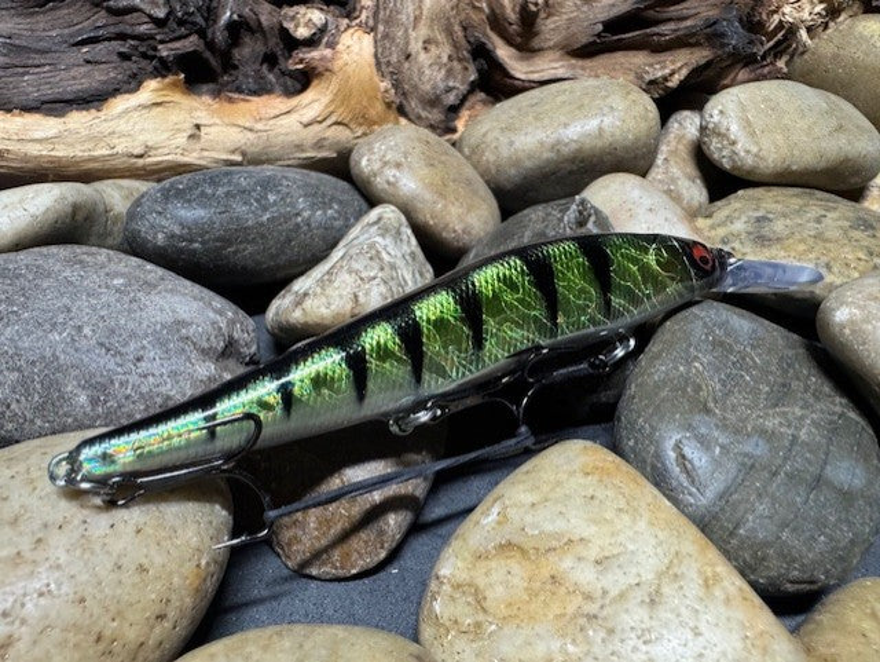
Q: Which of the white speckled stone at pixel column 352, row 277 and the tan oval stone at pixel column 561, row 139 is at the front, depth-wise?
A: The white speckled stone is closest.
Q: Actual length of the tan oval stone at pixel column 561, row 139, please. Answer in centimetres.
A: 4.5 centimetres, roughly.
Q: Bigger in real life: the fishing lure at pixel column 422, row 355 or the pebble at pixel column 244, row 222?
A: Probably the fishing lure.
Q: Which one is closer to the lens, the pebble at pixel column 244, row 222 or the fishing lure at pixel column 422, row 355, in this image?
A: Should be the fishing lure.
